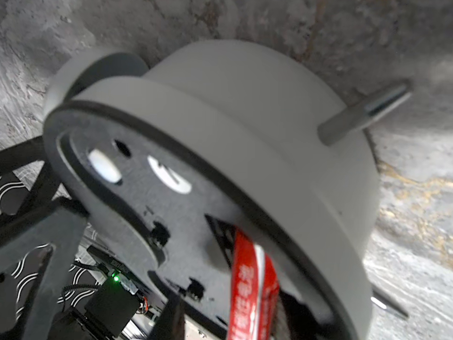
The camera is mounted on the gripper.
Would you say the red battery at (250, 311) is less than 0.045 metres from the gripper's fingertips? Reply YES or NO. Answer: YES
